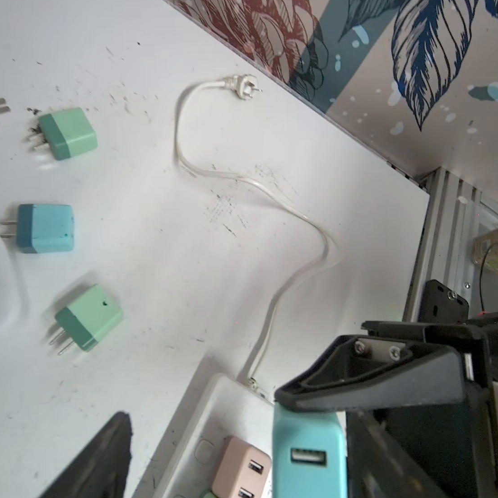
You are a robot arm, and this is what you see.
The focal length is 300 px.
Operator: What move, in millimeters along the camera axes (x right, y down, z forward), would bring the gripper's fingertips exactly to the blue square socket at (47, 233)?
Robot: (-181, -66, 194)
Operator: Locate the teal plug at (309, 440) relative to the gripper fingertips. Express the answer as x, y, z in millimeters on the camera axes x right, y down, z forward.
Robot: (25, 12, 13)
